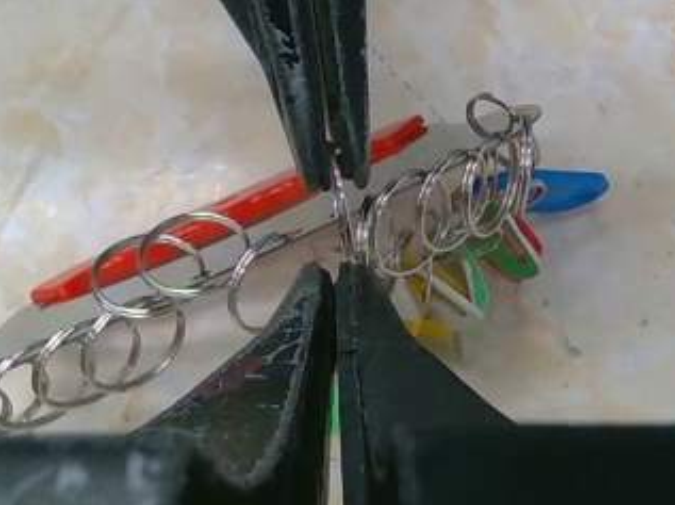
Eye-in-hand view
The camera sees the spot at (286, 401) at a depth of 8.8 cm.
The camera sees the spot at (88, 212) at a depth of 25.3 cm.
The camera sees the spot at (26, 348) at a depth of 23.3 cm.
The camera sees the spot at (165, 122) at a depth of 26.4 cm.
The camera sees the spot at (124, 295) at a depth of 24.1 cm.
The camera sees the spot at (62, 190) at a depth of 25.5 cm.
